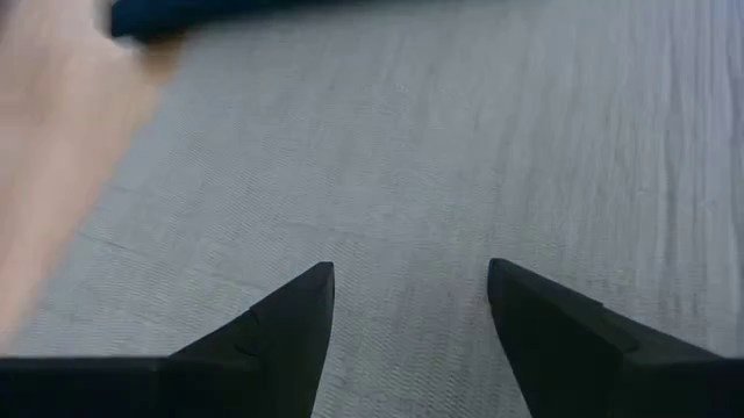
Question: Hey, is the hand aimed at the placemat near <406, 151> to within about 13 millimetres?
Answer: Nope

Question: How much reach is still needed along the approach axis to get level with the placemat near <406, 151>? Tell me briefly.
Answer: Roughly 50 millimetres ahead of the tips.

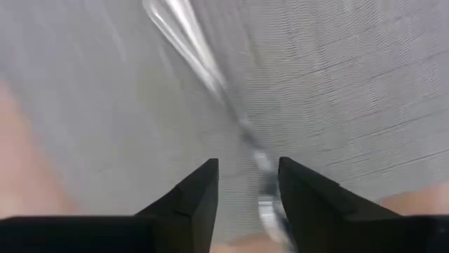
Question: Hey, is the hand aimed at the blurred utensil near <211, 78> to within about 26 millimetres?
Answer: Nope

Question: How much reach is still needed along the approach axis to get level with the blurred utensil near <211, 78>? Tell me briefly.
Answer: Roughly 31 millimetres ahead of the tips.

